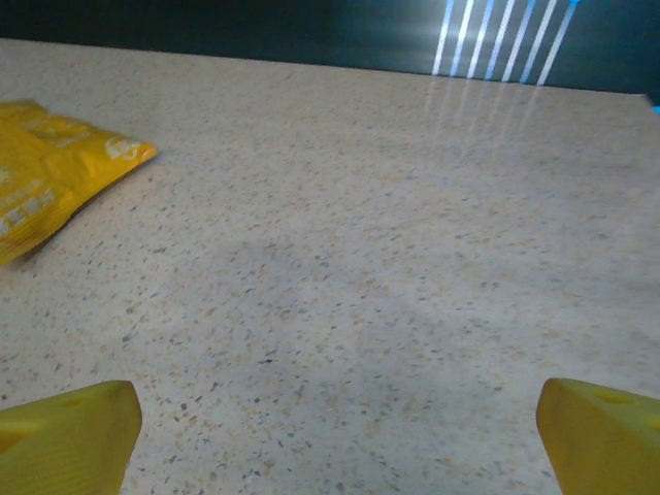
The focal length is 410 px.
i need the depth for the spot at pixel column 302, row 110
Looks like 0.372 m.

How far away from the viewer does the spot at pixel column 225, row 227 sit?
0.264 m or so.

How much more distant from the viewpoint is the spot at pixel column 556, row 351 than the spot at pixel column 241, row 417?
About 0.029 m further away.

Please tell me the depth of the spot at pixel column 509, row 401 as seen from the camera.
Somewhere near 0.191 m.

